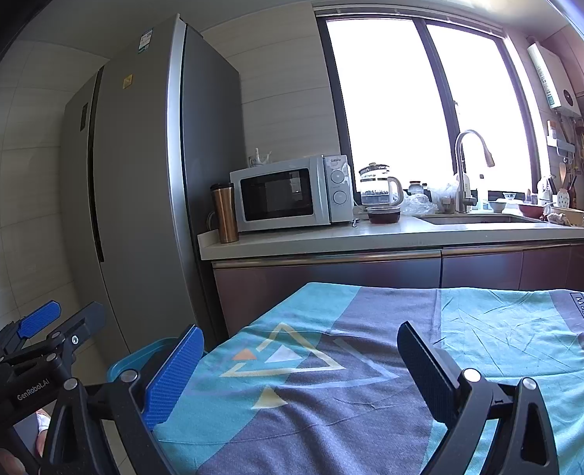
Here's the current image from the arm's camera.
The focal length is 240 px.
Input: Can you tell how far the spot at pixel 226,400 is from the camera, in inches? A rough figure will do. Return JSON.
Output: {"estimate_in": 8}
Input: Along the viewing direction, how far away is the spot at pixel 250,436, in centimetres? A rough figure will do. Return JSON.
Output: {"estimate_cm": 16}
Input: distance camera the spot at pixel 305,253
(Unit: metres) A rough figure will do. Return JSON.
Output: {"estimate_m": 0.69}
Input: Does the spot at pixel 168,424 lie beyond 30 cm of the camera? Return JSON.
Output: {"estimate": false}
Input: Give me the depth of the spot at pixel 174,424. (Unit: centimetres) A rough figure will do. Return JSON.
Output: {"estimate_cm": 17}
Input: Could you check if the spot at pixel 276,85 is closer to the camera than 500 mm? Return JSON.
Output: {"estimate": false}
